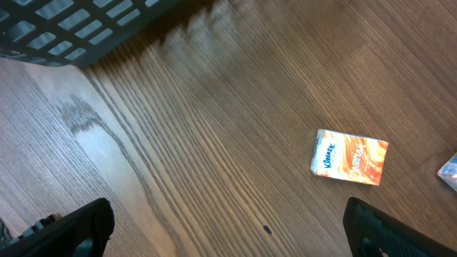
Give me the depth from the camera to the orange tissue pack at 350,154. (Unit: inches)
Estimated at 10.1 inches.

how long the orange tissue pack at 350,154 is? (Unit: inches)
2.9 inches end to end.

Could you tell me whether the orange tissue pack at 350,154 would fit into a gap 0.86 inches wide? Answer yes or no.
No.

